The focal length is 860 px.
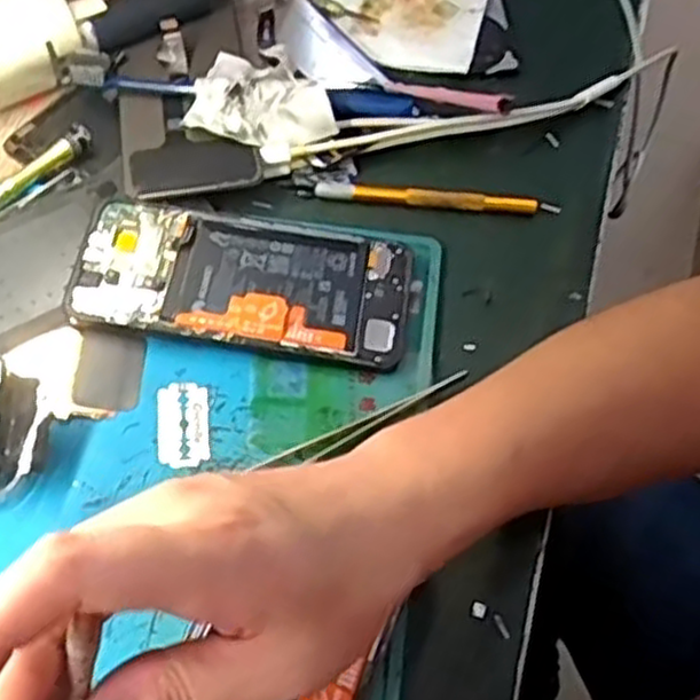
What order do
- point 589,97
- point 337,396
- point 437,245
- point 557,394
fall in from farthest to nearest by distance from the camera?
point 589,97
point 437,245
point 337,396
point 557,394

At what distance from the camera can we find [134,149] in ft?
1.530

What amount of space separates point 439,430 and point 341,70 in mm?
285

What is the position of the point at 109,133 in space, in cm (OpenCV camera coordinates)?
(-13.4, -12.1, 47.6)

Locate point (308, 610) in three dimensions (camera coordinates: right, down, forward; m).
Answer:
(-0.012, 0.072, 0.238)

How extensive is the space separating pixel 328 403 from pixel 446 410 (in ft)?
0.290

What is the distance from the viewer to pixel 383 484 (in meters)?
0.277

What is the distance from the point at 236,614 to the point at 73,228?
272 mm

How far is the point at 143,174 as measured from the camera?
452 millimetres

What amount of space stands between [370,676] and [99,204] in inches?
10.46

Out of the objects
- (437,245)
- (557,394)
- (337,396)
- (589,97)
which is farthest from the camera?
(589,97)

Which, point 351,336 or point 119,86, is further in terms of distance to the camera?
point 119,86

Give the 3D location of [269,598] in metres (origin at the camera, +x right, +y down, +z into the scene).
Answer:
(-0.022, 0.067, 0.229)

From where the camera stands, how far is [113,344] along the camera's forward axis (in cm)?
41.2

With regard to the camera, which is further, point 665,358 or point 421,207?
point 421,207

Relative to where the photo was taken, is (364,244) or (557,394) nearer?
(557,394)

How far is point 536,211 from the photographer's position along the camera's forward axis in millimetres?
468

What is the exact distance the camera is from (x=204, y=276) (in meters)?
0.420

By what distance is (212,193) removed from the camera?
0.450 meters

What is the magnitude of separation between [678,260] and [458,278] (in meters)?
1.102

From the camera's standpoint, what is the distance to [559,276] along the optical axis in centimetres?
44.9

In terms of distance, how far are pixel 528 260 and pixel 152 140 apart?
0.693ft

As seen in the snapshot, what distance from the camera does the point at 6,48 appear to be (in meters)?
0.460
